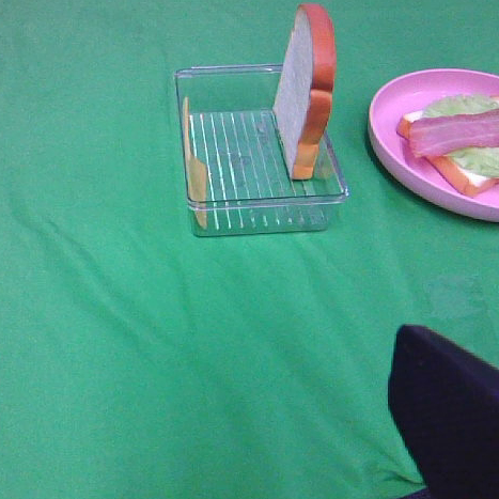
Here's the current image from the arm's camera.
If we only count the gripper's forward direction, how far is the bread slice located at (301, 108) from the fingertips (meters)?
0.362 meters
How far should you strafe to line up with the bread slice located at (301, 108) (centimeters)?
right by 10.3 centimeters
